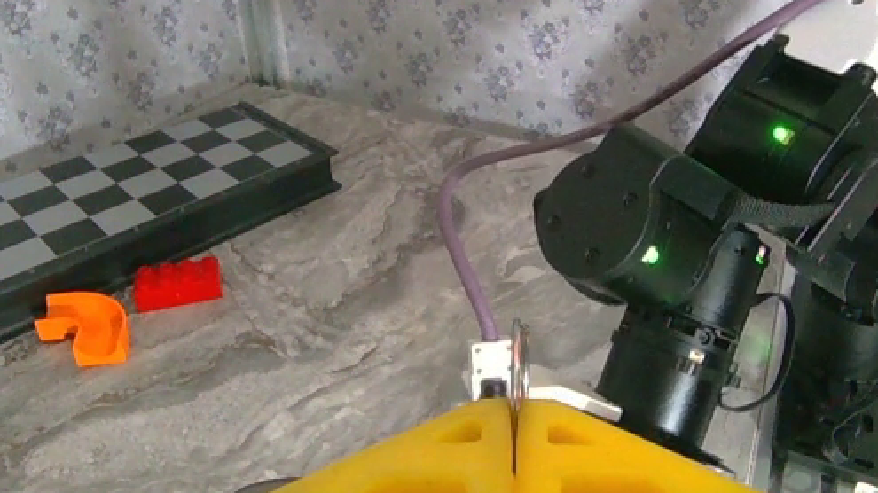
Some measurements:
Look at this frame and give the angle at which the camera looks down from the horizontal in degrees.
36
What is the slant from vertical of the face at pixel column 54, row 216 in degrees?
90
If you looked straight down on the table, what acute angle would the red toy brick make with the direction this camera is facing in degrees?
78
